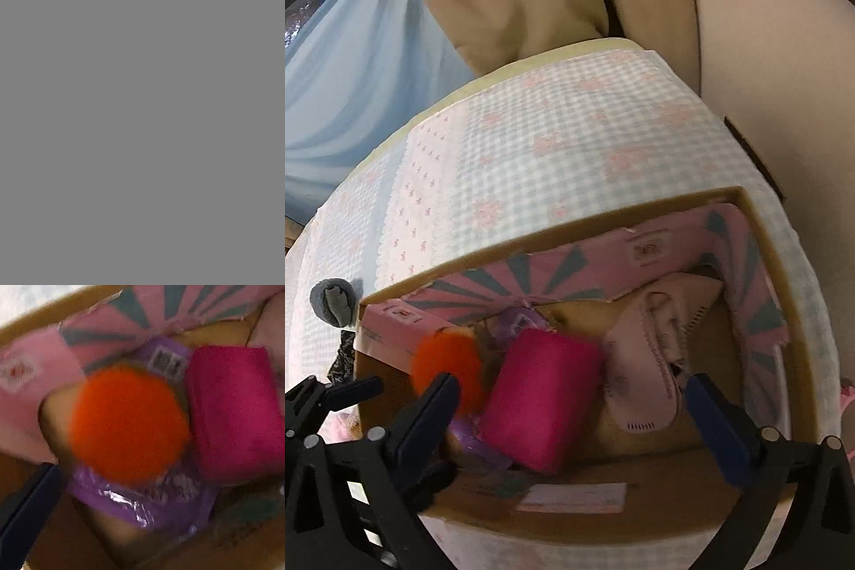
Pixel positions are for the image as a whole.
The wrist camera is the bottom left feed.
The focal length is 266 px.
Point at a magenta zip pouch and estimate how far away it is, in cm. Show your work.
Position in the image: (237, 412)
Edge pixels: (231, 346), (246, 479)
Apparent size = sqrt((246 - 231)^2 + (479 - 346)^2) = 134 px
Real size: about 9.2 cm
Depth = focal length * real size / apparent size = 266 * 9.2 / 134 = 18.3 cm
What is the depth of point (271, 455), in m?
0.16
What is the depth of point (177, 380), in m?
0.20
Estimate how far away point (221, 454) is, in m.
0.16
